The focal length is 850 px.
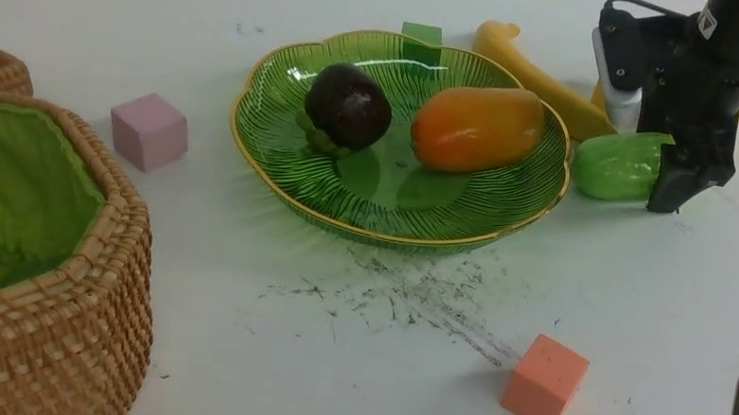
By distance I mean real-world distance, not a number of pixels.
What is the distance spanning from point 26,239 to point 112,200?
0.109 m

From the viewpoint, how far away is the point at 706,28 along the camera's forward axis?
56.2 cm

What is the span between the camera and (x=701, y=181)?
0.618 metres

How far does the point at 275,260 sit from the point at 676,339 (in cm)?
28.1

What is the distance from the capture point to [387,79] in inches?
28.04

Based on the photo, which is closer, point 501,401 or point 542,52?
point 501,401

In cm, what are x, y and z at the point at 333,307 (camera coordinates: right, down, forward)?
(-2.3, 6.5, 55.3)

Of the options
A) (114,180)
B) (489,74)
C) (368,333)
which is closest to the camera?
(114,180)

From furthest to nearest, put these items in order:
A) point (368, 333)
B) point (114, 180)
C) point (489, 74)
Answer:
1. point (489, 74)
2. point (368, 333)
3. point (114, 180)

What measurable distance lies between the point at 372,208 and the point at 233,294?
0.119m

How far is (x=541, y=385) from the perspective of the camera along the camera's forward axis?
1.581ft

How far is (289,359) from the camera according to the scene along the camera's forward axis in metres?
0.517

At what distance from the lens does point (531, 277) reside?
60.2cm

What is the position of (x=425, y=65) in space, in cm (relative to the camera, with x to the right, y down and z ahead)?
(4.7, -11.8, 71.2)

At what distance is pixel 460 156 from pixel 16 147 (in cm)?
29.1

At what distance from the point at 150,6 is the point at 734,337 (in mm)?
558

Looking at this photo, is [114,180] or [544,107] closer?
[114,180]

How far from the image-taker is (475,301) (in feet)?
1.893

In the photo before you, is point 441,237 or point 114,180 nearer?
point 114,180

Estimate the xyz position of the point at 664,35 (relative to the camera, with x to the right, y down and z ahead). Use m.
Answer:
(0.207, -0.122, 0.586)

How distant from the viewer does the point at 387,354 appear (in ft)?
1.746

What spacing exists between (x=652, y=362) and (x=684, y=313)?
6.0 cm

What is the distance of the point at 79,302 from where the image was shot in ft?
1.234
